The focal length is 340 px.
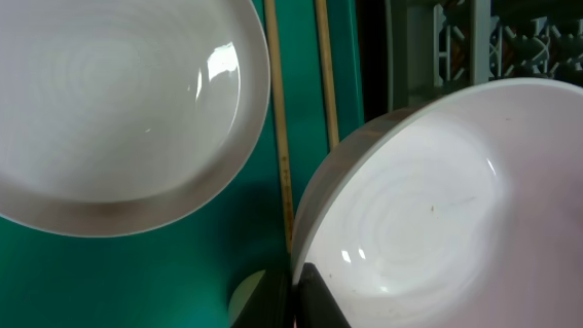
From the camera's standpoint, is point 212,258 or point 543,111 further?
point 212,258

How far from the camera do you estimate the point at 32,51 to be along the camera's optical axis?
0.603 ft

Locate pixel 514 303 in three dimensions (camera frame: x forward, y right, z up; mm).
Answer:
(131, 88, -55)

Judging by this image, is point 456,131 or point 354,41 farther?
point 354,41

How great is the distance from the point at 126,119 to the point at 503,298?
21.4cm

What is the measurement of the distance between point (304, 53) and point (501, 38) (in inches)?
6.46

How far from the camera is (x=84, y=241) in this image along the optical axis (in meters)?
0.21

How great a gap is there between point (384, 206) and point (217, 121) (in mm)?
132

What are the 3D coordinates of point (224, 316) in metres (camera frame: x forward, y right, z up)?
(0.245, -0.049, -0.111)

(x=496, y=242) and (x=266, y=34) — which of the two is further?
(x=266, y=34)

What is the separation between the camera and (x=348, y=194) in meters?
0.12

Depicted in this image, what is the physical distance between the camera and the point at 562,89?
8.4 cm

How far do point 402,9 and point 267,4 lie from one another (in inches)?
3.35

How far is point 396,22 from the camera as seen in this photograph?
0.674 ft

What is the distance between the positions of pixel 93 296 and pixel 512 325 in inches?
9.18

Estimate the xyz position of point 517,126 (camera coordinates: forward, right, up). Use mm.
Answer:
(108, 74, 12)

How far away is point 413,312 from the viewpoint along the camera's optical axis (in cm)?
13.8

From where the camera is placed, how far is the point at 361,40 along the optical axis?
0.768 ft

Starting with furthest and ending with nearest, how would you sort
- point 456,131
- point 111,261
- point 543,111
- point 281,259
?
point 281,259 > point 111,261 > point 456,131 > point 543,111

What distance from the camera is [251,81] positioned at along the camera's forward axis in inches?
8.39

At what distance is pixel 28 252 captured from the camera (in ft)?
0.66

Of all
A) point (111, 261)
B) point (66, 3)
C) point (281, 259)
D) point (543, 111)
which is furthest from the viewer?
point (281, 259)

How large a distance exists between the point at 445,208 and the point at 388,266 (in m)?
0.03
